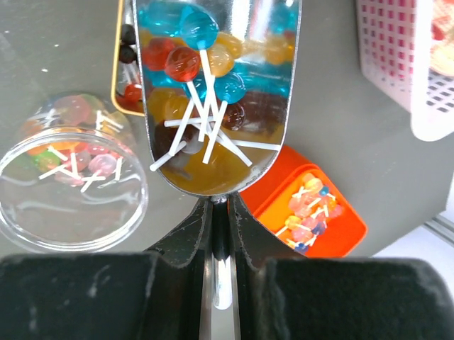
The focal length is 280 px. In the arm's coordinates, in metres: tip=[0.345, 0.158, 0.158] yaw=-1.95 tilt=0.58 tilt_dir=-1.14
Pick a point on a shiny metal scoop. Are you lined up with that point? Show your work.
Shiny metal scoop: pixel (264, 26)
Spot straight below the gripper: (159, 131)
Error right in the image ≈ 0.019 m
Error up in the image ≈ 0.088 m
Image right, in the arm's axes = (cos(yaw), sin(yaw)) = (cos(-1.95), sin(-1.95)) = (-0.370, -0.929)
Image up, in the arm's axes = (-sin(yaw), cos(yaw)) = (0.929, -0.370)
Move = error right × image right + error up × image up = 0.019 × (-0.370, -0.929) + 0.088 × (0.929, -0.370) = (0.075, -0.050) m
Target = tip + move = (0.345, 0.158) + (0.075, -0.050) = (0.420, 0.108) m
Distance to move = √(0.075² + (-0.050)²) = 0.090 m
Lined up (within 0.02 m)? 0.090 ≥ 0.02, so no
